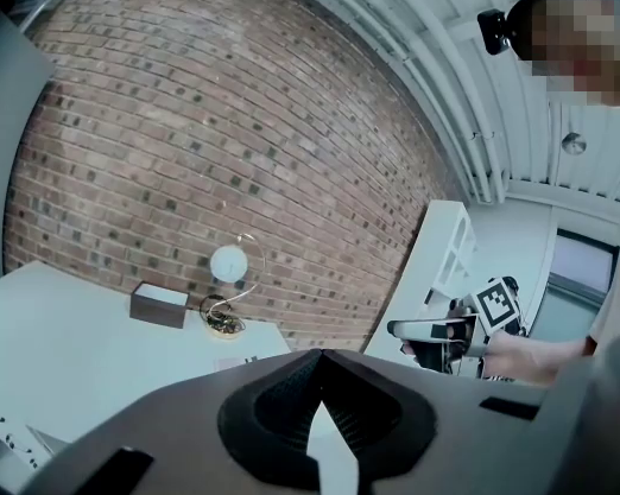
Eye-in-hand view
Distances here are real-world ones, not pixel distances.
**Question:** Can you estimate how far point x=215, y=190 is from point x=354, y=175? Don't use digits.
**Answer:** seventy centimetres

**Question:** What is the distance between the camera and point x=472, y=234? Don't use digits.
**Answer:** one hundred thirty-one centimetres

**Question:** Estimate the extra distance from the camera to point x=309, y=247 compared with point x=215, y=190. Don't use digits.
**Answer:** twenty-five centimetres

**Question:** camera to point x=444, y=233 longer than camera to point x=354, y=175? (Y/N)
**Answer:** Y

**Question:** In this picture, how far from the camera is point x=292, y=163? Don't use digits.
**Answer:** seventy-eight centimetres

